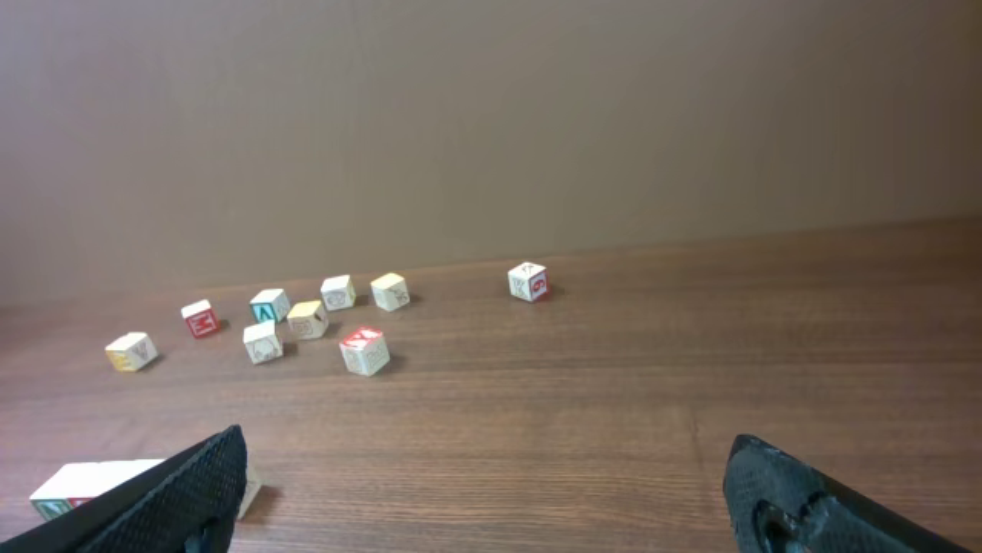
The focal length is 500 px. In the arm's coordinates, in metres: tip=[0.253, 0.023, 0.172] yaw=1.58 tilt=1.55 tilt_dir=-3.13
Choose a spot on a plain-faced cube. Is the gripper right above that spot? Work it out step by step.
Plain-faced cube: at (527, 277)
Where the gripper would land: below the image
Gap right in the image ≈ 0.017 m
Gap up in the image ≈ 0.399 m
Image right, in the arm's axes = (cos(yaw), sin(yaw)) = (cos(1.58), sin(1.58)) = (-0.009, 1.000)
Image up, in the arm's axes = (-sin(yaw), cos(yaw)) = (-1.000, -0.009)
Move = gap right · image right + gap up · image up = 0.017 · (-0.009, 1.000) + 0.399 · (-1.000, -0.009) = (-0.399, 0.013) m
New position = tip + move = (0.253, 0.023) + (-0.399, 0.013) = (-0.146, 0.036) m
Distance to move = √((-0.399)² + 0.013²) = 0.399 m
Lined up (within 0.02 m)? 0.399 ≥ 0.02, so no
